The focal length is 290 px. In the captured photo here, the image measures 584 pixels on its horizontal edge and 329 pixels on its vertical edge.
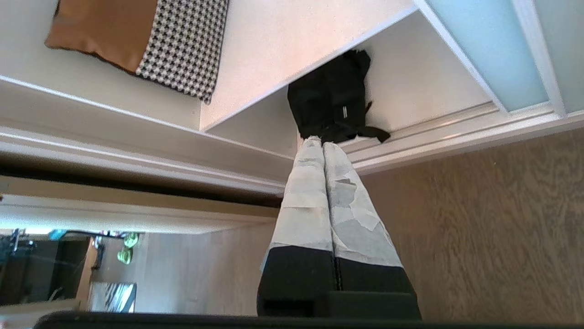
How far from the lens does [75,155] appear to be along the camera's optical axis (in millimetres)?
779

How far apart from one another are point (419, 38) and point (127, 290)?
10.268 feet

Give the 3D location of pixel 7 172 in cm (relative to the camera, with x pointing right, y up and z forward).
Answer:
(-82.2, -2.0, 83.1)

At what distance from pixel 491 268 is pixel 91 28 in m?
1.19

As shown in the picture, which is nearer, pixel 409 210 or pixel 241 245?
pixel 409 210

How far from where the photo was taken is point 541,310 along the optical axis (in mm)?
698

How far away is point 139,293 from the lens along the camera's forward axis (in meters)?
2.52

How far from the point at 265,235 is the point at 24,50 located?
1110mm

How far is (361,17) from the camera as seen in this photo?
55.1 cm

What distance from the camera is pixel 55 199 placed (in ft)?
2.49

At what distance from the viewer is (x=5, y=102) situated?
0.65 metres

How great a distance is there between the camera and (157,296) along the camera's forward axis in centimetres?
223.2

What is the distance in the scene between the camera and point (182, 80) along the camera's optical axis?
0.87 meters

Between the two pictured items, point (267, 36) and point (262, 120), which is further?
point (262, 120)

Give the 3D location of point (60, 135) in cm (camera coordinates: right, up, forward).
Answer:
(-57.4, 7.7, 71.2)

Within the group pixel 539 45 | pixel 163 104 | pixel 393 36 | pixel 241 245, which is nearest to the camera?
pixel 539 45

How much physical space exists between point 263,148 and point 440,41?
2.325 ft

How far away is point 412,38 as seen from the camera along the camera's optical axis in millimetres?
995

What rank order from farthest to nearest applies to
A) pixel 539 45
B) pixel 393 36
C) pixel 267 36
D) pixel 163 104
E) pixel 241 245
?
1. pixel 241 245
2. pixel 393 36
3. pixel 163 104
4. pixel 267 36
5. pixel 539 45

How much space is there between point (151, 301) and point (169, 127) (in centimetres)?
196.1

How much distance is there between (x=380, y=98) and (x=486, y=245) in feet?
1.85

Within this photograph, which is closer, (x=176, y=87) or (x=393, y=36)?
(x=176, y=87)

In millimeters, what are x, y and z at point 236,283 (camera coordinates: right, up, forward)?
(-308, -623, 1555)
